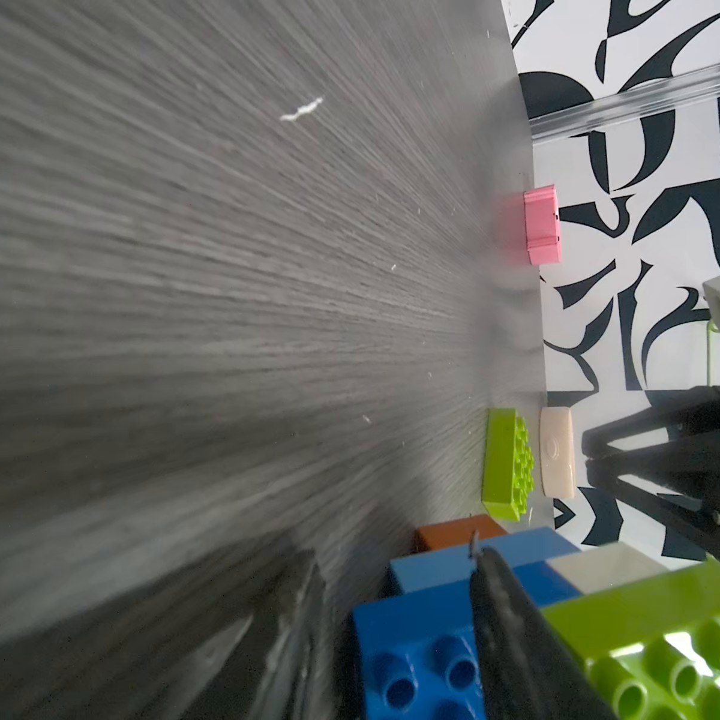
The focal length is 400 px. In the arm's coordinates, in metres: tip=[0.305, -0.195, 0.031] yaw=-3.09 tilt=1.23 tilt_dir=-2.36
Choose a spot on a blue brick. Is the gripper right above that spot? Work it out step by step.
Blue brick: at (420, 571)
Spot straight below the gripper: (322, 564)
Gap right in the image ≈ 0.038 m
Gap up in the image ≈ -0.009 m
Image right, in the arm's axes = (cos(yaw), sin(yaw)) = (cos(-3.09), sin(-3.09)) = (-0.999, -0.052)
Image up, in the arm's axes = (-sin(yaw), cos(yaw)) = (0.052, -0.999)
Move = gap right · image right + gap up · image up = 0.038 · (-0.999, -0.052) + (-0.009) · (0.052, -0.999) = (-0.038, 0.007) m
Goal = tip + move = (0.305, -0.195) + (-0.038, 0.007) = (0.267, -0.188) m
Length of the move = √((-0.038)² + 0.007²) = 0.039 m
Lined up (within 0.02 m)? 0.039 ≥ 0.02, so no
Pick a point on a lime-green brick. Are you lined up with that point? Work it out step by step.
Lime-green brick: at (507, 473)
Spot straight below the gripper: (322, 564)
Gap right in the image ≈ 0.173 m
Gap up in the image ≈ 0.010 m
Image right, in the arm's axes = (cos(yaw), sin(yaw)) = (cos(-3.09), sin(-3.09)) = (-0.999, -0.052)
Image up, in the arm's axes = (-sin(yaw), cos(yaw)) = (0.052, -0.999)
Move = gap right · image right + gap up · image up = 0.173 · (-0.999, -0.052) + 0.010 · (0.052, -0.999) = (-0.172, -0.019) m
Goal = tip + move = (0.305, -0.195) + (-0.172, -0.019) = (0.133, -0.214) m
Length of the move = √((-0.172)² + (-0.019)²) = 0.173 m
Lined up (within 0.02 m)? 0.173 ≥ 0.02, so no
